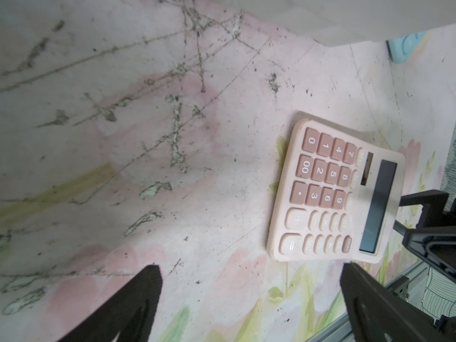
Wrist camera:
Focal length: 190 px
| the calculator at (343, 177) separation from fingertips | 5.4 inches |
